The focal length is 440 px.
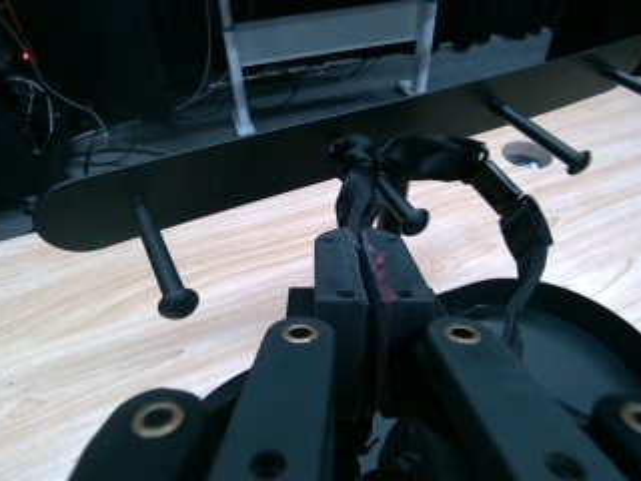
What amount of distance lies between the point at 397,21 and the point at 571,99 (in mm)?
1610

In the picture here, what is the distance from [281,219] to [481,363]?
0.336 m

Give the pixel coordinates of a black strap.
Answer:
[489,181]

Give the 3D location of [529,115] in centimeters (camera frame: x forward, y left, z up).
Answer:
(18.0, -8.7, 5.2)

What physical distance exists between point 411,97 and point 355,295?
0.257 feet

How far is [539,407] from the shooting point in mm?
55

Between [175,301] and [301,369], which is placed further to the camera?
[175,301]

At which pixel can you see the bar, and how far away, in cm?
[289,167], 13.2 cm

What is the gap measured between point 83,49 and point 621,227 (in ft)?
5.079

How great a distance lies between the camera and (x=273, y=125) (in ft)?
5.390

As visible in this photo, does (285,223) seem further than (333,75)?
No

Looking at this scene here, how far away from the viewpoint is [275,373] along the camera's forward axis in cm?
6.1

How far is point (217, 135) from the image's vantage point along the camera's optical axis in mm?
1608

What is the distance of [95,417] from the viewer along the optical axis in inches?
10.54

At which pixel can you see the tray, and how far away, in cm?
[589,339], 29.4 cm

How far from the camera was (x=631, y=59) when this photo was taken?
191mm

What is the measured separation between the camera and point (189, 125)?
1.645m

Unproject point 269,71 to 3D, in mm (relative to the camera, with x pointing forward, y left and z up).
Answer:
(1839, 218, 722)

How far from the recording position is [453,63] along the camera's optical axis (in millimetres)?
2013
